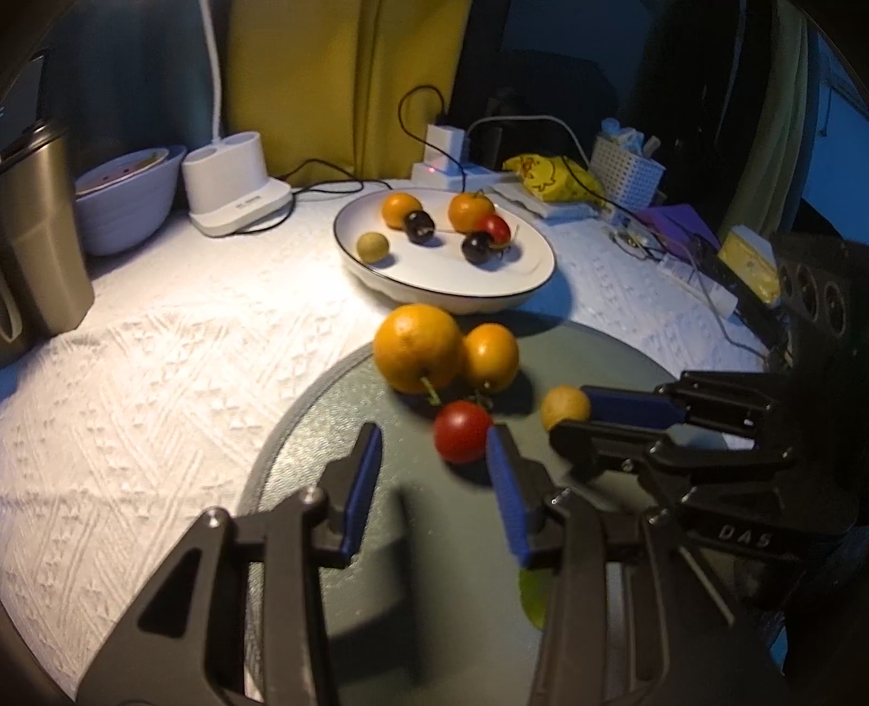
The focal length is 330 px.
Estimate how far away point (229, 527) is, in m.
0.061
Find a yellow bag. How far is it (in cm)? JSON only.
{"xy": [547, 177], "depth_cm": 35.5}
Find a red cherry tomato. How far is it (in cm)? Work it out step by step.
Position in the image: (463, 422)
Endpoints: (452, 462), (469, 402)
Size in pixels = √((469 - 452)² + (462 - 402)²) = 62 px
Actual size ≈ 2.7 cm
Distance from the camera = focal length · actual size / size in pixels = 330 · 2.7 / 62 = 14.4 cm
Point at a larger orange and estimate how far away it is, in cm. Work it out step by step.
Position in the image: (417, 341)
Endpoints: (373, 349), (462, 349)
Size in pixels = 462 - 373 = 89 px
Actual size ≈ 4.0 cm
Distance from the camera = focal length · actual size / size in pixels = 330 · 4.0 / 89 = 14.8 cm
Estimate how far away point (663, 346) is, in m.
0.243
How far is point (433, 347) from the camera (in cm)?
14.2
